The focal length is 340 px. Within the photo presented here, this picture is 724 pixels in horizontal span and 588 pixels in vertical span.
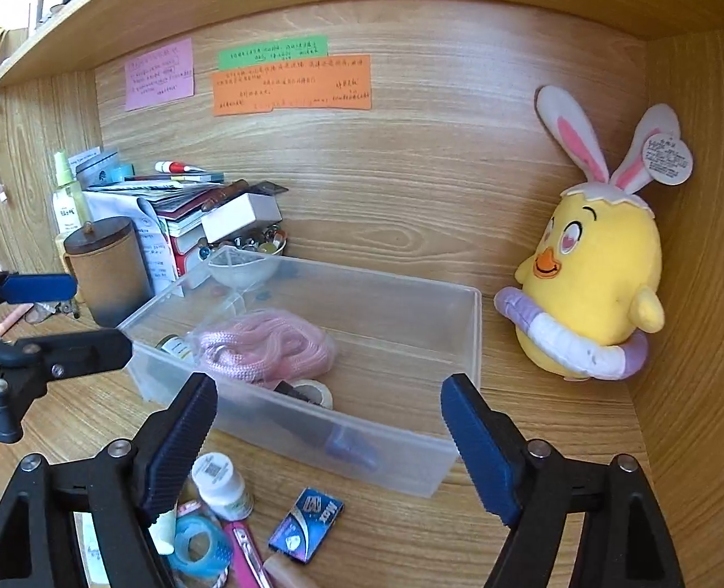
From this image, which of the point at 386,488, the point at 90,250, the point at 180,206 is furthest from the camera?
the point at 180,206

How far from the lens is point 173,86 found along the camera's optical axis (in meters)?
0.358

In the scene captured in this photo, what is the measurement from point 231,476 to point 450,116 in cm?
37.0

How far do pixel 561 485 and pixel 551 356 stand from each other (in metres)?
0.196

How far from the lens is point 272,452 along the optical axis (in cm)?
22.6

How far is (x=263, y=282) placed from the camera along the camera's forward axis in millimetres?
346

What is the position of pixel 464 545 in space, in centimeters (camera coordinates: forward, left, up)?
(16.5, -6.9, -15.8)

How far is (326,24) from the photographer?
288 millimetres

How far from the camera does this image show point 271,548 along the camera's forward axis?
0.160 metres

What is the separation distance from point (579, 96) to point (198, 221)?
465 mm

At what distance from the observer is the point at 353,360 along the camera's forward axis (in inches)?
12.37

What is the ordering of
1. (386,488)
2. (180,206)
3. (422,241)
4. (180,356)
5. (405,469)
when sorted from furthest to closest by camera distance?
1. (422,241)
2. (180,206)
3. (180,356)
4. (386,488)
5. (405,469)

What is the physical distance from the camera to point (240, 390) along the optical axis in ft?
0.605

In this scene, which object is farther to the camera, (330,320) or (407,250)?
(407,250)

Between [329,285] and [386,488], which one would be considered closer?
[386,488]

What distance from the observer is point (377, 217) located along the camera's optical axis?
400mm

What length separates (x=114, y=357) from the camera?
11.4 cm

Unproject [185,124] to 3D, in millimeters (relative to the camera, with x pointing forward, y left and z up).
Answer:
(388, 241, 240)

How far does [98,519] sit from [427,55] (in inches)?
15.87

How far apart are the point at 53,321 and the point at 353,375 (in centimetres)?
41.8

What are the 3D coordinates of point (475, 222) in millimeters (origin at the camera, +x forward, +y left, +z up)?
(374, -132, 81)

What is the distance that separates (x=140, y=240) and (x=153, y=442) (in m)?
0.382

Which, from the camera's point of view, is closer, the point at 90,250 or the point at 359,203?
the point at 90,250
